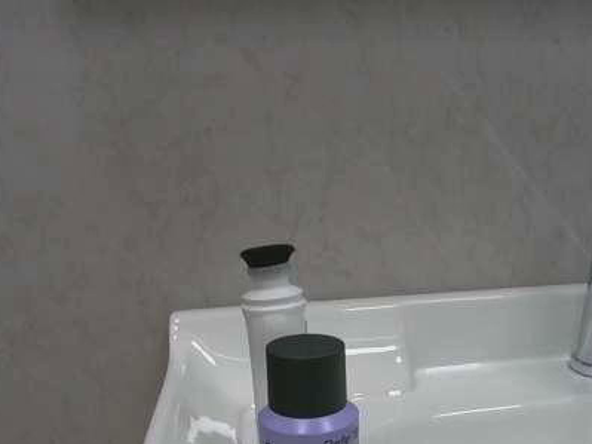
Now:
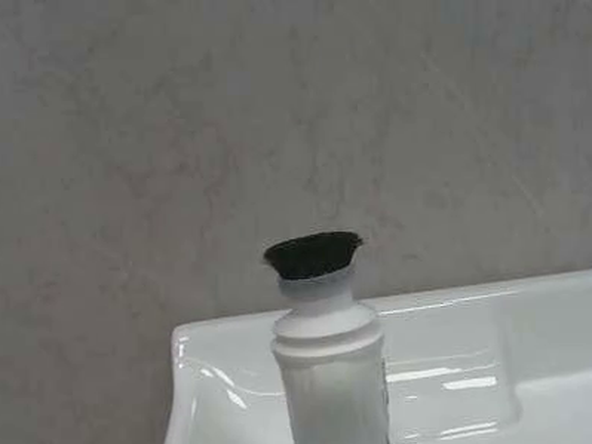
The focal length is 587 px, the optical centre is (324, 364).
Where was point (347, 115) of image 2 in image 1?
[304, 172]
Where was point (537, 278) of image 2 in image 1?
[436, 294]
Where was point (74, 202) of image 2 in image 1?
[107, 219]
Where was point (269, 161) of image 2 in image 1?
[247, 199]
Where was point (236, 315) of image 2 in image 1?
[217, 308]
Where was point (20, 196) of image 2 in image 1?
[69, 212]
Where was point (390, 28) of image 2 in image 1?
[335, 117]
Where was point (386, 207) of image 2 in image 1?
[329, 237]
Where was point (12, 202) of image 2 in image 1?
[63, 216]
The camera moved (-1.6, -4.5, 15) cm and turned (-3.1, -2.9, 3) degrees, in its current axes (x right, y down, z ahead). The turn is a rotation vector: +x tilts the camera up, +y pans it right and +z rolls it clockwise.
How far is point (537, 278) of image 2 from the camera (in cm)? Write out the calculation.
Match in image 1: (436, 294)
Lens distortion: small
With the camera's turn undone = (436, 294) rotated by (3.1, 2.9, -3) degrees = (463, 254)
Disparity in x = 463 − 537 = -74 px
Pixels from centre = 463 − 324 = 139 px
Depth = (focal length × move right − pixels from centre × move ahead) / disparity = (587 × (-1.6) − 139 × 15) / (-74) = (-939.2 − 2085) / (-74) = -3024.2 / (-74) = 40.9 cm
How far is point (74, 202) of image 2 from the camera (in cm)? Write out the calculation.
Match in image 1: (107, 219)
Lens distortion: small
With the camera's turn undone = (107, 219) rotated by (3.1, 2.9, -3) degrees = (129, 199)
Disparity in x = 129 − 74 = 55 px
Pixels from centre = 129 − 324 = -195 px
Depth = (focal length × move right − pixels from centre × move ahead) / disparity = (587 × (-1.6) − (-195) × 15) / 55 = (-939.2 − (-2925)) / 55 = 1985.8 / 55 = 36.1 cm
